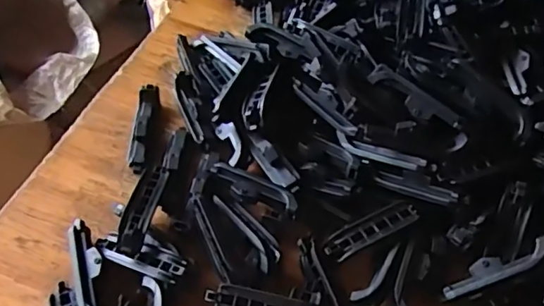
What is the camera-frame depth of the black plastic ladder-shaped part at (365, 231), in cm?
35.3
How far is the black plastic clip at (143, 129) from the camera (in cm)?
41.0
